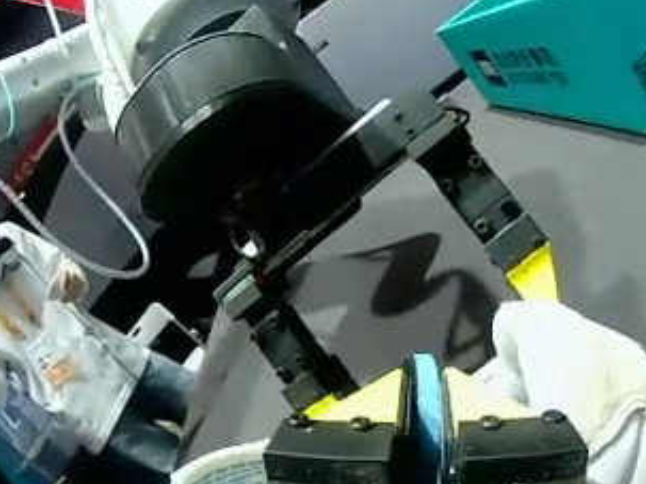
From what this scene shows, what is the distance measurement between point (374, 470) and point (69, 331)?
1.360m

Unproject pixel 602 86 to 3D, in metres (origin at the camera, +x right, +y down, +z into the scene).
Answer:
(0.220, -0.126, 0.297)

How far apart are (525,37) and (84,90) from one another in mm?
591

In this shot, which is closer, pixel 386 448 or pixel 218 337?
pixel 386 448

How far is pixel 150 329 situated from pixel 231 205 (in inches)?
90.12

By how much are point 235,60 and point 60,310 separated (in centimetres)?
134.3

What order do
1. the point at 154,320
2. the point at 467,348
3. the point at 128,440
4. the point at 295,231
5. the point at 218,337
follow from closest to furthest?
the point at 295,231 → the point at 467,348 → the point at 218,337 → the point at 128,440 → the point at 154,320

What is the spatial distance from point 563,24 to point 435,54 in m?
2.337

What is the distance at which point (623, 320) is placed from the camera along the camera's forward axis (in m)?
0.202

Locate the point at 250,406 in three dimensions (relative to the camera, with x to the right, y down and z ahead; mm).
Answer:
(-86, 178, 473)

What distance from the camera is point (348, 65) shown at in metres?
2.405

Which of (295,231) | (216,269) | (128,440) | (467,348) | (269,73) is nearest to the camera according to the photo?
(269,73)

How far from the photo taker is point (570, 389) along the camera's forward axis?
96 millimetres

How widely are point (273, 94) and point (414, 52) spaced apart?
2.533 m

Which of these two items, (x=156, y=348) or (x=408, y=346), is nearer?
(x=408, y=346)

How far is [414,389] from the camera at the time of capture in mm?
108

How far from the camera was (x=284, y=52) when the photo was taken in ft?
0.505

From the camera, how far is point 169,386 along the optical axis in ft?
4.226

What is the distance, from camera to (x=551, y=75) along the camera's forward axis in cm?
36.8

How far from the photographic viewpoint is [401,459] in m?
0.087

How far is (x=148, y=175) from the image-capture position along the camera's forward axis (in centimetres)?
12.6

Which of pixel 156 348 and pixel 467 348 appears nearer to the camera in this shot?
pixel 467 348

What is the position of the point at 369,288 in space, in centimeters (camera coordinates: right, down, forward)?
(4.8, 4.9, 47.4)
